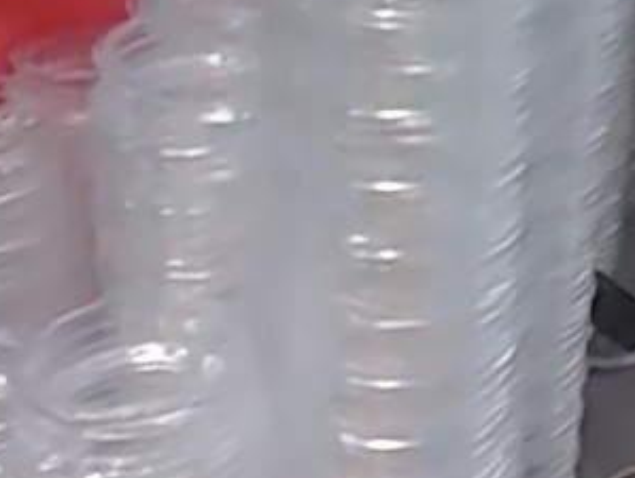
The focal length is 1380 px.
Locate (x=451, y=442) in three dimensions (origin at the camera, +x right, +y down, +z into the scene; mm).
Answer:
(35, 53, 363)

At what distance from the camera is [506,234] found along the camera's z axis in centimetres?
34.0

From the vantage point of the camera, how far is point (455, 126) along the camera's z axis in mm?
322

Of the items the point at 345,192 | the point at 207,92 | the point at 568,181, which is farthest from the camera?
the point at 568,181

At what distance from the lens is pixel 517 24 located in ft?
1.02

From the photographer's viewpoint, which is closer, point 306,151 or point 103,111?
point 306,151

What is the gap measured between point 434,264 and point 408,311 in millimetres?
15

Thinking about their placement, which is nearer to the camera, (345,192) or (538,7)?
(538,7)

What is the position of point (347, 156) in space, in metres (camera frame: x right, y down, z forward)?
(0.007, -0.021, 0.343)

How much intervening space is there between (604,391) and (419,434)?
28.3 cm

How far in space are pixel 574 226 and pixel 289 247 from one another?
159 millimetres

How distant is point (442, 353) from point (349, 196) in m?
0.05

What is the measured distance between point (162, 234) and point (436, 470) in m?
0.10

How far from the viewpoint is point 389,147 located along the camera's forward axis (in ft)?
1.09

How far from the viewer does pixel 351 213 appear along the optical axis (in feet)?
1.14

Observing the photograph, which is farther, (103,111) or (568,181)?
(568,181)

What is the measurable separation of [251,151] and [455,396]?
86mm

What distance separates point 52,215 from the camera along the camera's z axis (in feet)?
1.59

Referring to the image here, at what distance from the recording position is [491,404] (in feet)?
1.20

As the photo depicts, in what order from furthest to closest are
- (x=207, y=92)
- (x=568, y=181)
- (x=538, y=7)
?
(x=568, y=181) → (x=207, y=92) → (x=538, y=7)

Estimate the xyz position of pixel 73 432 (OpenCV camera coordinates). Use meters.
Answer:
(-0.058, 0.046, 0.344)

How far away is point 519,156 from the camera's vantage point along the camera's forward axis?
12.98 inches

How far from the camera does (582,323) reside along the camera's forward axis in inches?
20.56
